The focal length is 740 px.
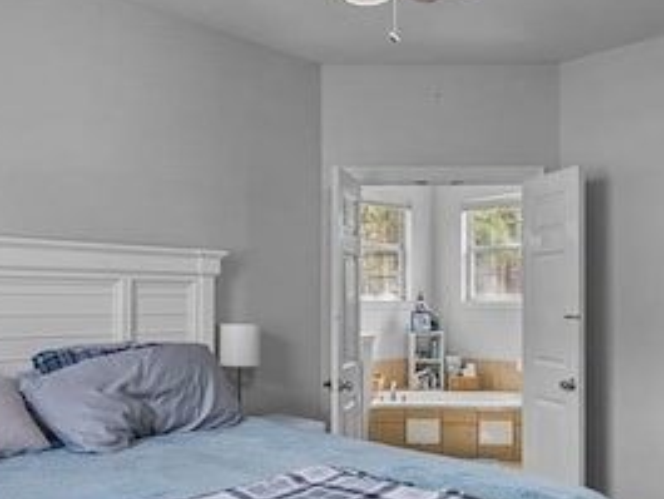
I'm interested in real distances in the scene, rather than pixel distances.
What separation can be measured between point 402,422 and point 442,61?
2854 millimetres

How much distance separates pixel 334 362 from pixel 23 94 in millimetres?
1964

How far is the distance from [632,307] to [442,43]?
1.65m

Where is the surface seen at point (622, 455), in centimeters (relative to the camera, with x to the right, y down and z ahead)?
(151, 107, 382)

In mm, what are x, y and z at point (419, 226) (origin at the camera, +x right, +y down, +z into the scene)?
(793, -190, 6773)

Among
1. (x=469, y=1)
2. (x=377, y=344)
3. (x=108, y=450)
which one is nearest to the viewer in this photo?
(x=108, y=450)

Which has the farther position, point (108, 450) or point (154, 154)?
point (154, 154)

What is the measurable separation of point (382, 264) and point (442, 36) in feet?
10.3

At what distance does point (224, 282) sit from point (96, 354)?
96 centimetres

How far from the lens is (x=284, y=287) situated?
3.82 metres

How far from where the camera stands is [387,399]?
5.93 metres

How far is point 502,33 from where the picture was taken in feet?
12.1

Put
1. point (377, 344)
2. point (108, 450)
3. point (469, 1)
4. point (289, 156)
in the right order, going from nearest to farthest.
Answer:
point (108, 450)
point (469, 1)
point (289, 156)
point (377, 344)

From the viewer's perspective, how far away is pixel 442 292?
6.72 meters

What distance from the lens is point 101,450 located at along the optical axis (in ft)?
7.19

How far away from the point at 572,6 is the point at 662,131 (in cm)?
85

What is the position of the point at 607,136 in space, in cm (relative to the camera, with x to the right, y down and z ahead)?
(145, -58, 398)

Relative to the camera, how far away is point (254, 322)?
12.1 feet

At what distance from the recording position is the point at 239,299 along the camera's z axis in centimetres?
363

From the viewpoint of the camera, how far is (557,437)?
3.82m

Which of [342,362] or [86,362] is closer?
[86,362]

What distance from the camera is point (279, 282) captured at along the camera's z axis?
3803 mm

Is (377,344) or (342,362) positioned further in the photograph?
(377,344)
